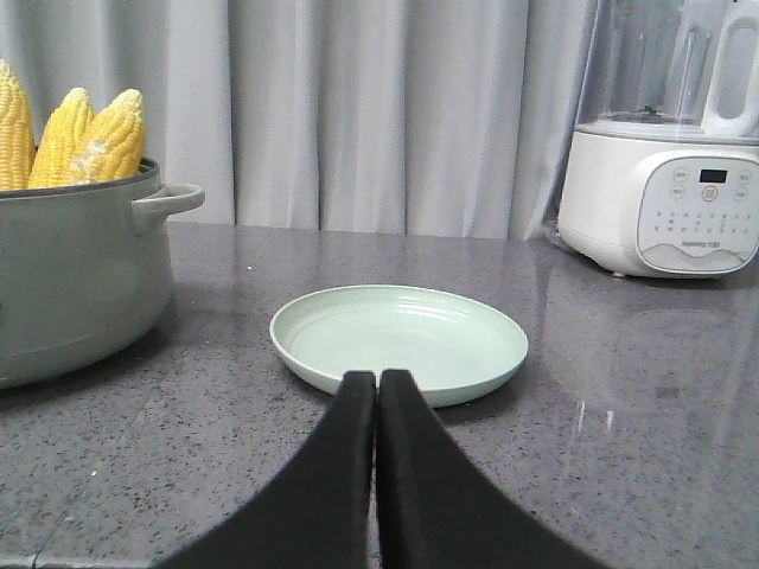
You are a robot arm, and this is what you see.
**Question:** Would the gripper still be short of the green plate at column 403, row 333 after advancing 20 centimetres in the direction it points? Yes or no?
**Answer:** Yes

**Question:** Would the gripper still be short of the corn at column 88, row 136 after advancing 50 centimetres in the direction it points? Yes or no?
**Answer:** No

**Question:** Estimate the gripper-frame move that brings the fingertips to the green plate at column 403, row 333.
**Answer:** Move 2.2 centimetres right, 16.1 centimetres down and 34.1 centimetres forward.

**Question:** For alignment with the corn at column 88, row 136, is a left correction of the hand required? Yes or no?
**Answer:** Yes

